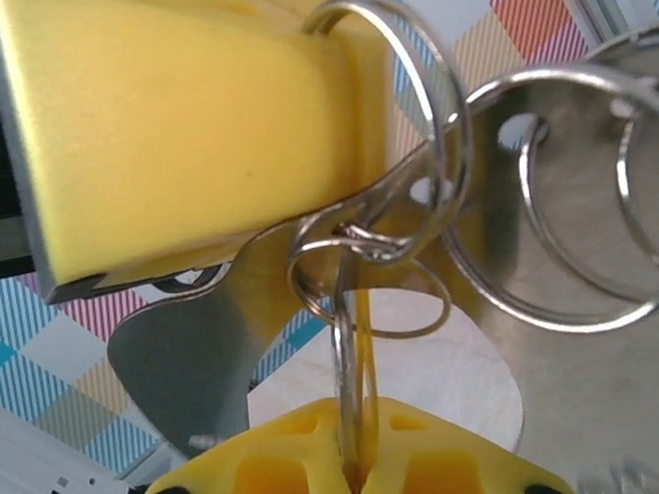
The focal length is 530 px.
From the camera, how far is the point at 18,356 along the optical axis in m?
0.74

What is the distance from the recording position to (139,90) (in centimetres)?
4.9

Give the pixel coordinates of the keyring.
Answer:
(620, 176)

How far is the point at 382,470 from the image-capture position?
6.8 cm

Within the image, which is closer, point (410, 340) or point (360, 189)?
point (360, 189)

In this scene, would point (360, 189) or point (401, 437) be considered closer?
point (360, 189)

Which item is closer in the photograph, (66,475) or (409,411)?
(409,411)

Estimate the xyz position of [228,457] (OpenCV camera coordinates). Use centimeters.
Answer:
(-1.4, 2.8, 7.2)

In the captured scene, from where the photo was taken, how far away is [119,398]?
0.79 m

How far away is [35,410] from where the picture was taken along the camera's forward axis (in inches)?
30.47

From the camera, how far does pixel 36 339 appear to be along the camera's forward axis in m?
0.73

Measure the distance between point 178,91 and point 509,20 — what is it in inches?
29.17

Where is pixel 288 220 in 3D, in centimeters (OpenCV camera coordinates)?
(-0.4, -0.3, 5.3)

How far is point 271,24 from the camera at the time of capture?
4.8 cm

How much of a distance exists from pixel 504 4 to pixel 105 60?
2.415 ft

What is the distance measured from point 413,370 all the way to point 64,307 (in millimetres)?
477

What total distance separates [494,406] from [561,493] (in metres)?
0.43

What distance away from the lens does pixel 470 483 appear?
6.8 cm
